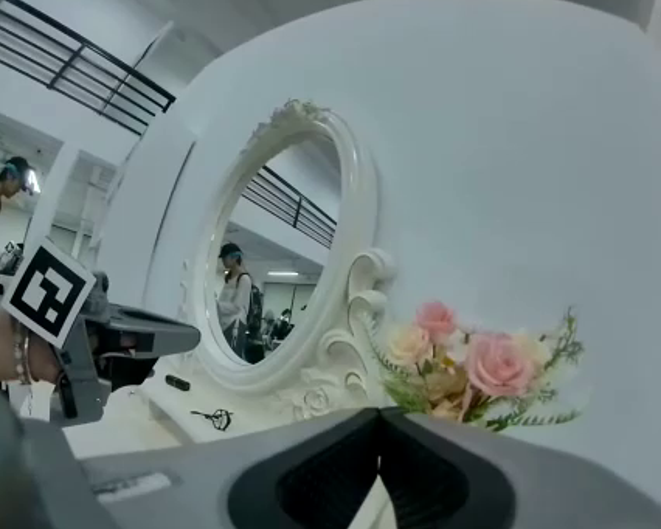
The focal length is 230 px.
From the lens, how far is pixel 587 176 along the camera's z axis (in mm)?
214

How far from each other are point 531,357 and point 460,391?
0.208 feet

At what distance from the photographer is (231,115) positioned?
0.953 metres

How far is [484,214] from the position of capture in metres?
0.291

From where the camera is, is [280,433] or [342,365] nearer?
[280,433]

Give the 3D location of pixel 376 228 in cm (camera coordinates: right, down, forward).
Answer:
(7.7, -6.2, 39.4)

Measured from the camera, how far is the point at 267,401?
0.394 meters

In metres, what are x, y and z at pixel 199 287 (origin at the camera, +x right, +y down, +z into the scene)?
(-0.368, 0.058, 0.636)

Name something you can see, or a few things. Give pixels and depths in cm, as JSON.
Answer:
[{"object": "flowers", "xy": [480, 366], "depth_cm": 11.0}]

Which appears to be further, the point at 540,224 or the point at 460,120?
the point at 460,120

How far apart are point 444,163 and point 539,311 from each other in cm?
27.2

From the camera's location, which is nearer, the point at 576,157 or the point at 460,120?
the point at 576,157

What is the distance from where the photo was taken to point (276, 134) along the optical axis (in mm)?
626

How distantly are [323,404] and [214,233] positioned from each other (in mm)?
588

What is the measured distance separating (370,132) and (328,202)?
16.8 cm

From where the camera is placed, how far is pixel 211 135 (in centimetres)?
102.4

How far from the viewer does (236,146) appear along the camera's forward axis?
79.8 cm

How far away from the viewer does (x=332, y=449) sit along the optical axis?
0.066m
